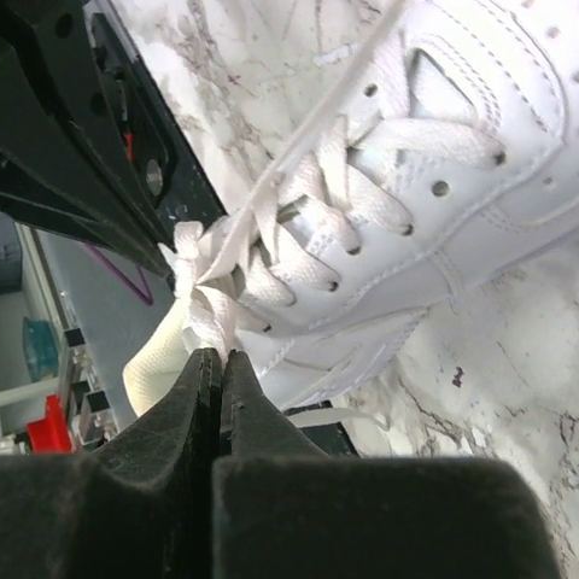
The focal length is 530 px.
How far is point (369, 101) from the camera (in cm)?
14.2
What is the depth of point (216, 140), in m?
0.359
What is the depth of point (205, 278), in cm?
16.2
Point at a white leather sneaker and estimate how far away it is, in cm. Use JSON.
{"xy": [520, 115], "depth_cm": 11.2}
